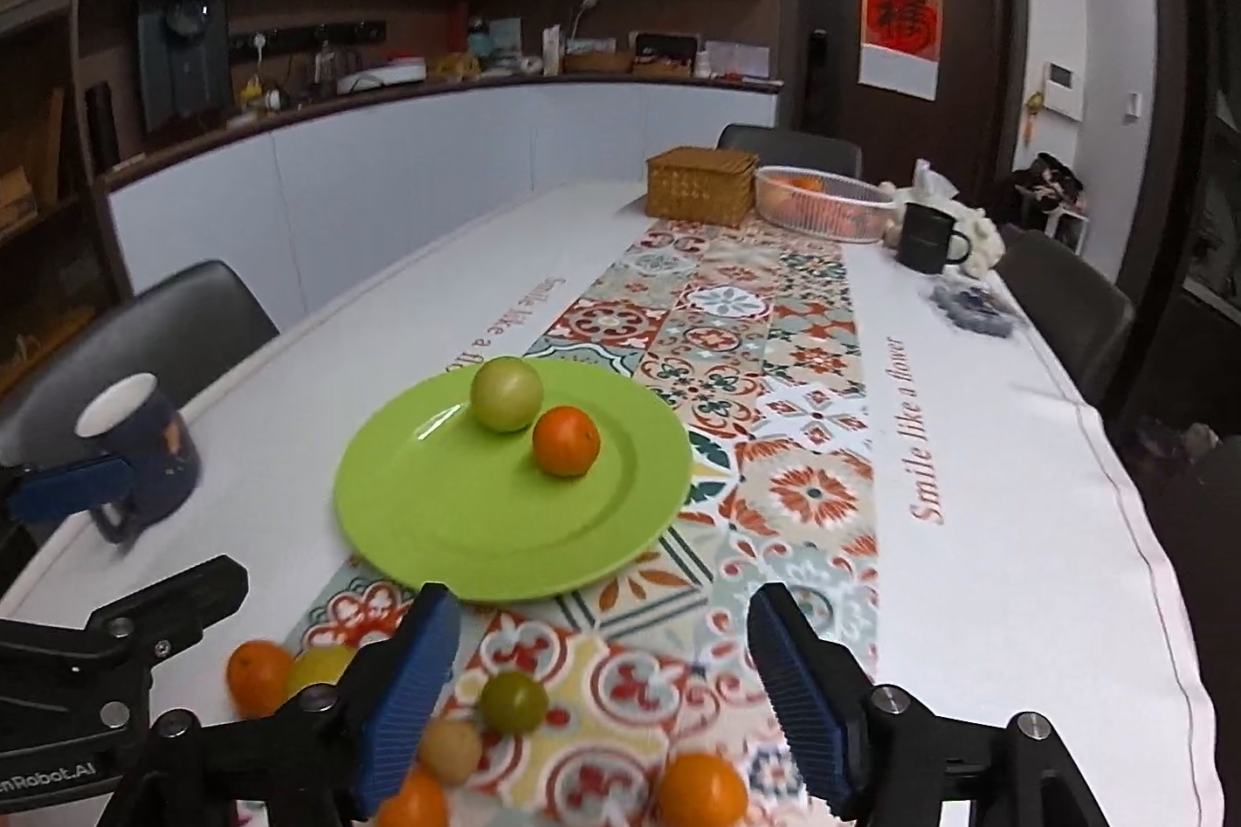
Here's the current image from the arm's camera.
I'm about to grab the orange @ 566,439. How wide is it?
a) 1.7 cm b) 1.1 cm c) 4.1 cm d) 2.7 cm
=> c
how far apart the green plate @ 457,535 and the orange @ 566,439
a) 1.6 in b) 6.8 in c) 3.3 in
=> c
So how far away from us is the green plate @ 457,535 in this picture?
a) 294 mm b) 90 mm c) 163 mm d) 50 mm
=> a
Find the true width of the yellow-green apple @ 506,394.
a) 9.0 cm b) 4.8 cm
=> b
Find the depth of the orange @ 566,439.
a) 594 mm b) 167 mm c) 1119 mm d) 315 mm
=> d
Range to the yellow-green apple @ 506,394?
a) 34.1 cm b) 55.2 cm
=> a
